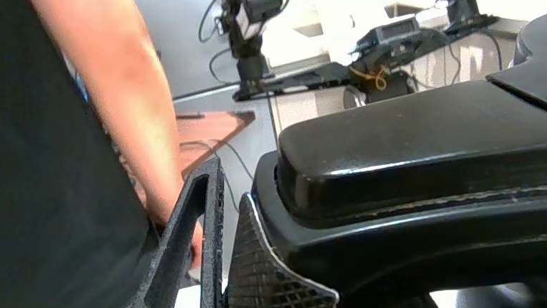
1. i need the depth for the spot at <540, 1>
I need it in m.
1.44 meters
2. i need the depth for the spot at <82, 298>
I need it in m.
0.46 meters
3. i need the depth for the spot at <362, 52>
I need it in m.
1.30 meters
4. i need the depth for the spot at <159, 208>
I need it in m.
0.55 meters
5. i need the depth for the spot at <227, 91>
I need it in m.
1.43 meters
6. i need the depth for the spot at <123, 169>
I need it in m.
0.51 meters
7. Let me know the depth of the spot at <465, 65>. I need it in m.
1.58 meters
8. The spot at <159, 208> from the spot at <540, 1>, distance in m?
1.36 meters
